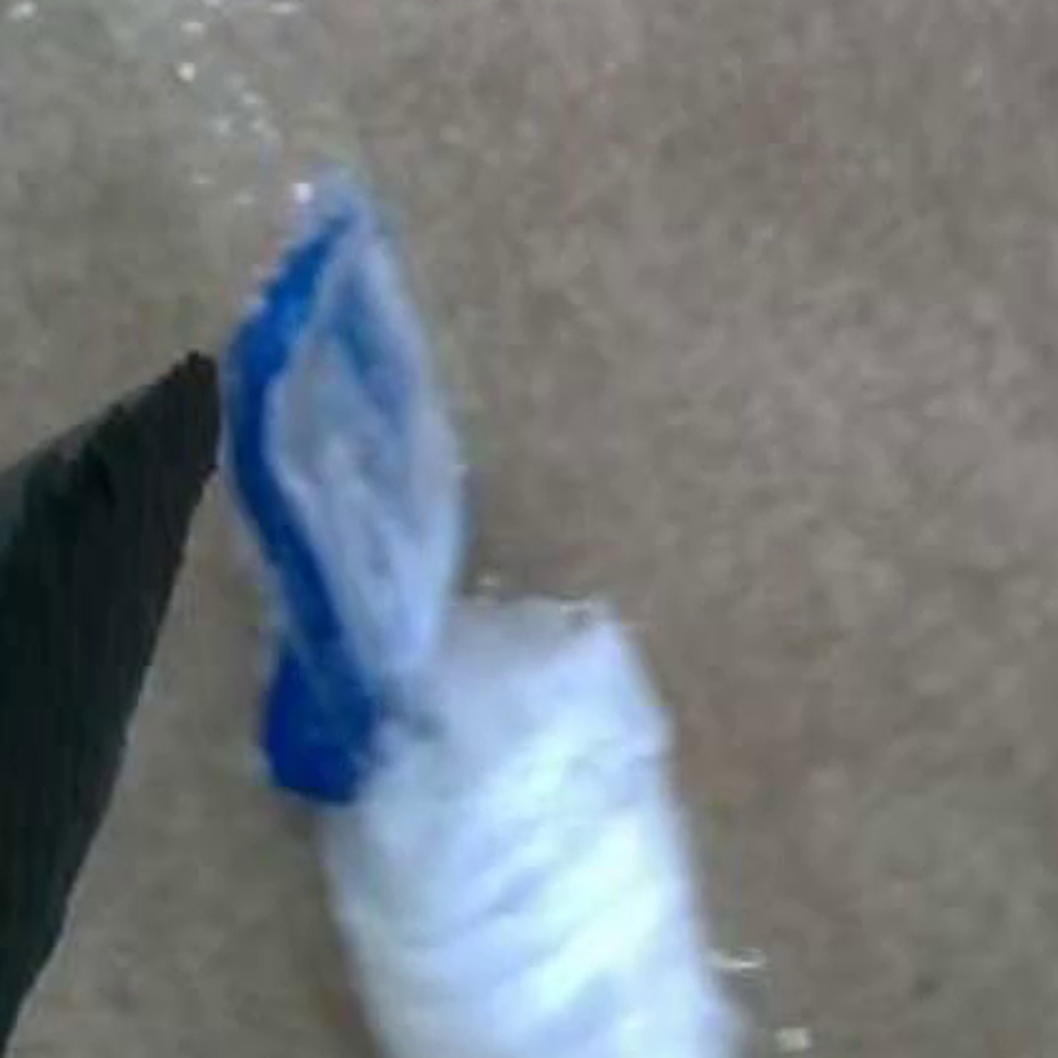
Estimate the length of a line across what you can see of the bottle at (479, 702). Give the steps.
Actual size: about 6.6 cm
Endpoints: (269, 770), (640, 652)
Size in the image = sqrt((640 - 269)^2 + (770 - 652)^2) = 389 px
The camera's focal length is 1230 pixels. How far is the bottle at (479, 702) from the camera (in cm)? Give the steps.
Depth = focal length * actual size / size in the image = 1230 * 6.6 / 389 = 20.9 cm
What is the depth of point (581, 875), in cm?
19.9
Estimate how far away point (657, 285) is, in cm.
29.9
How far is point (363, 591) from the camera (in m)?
0.200
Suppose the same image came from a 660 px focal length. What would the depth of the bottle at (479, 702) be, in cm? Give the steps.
Depth = focal length * actual size / size in the image = 660 * 6.6 / 389 = 11.2 cm
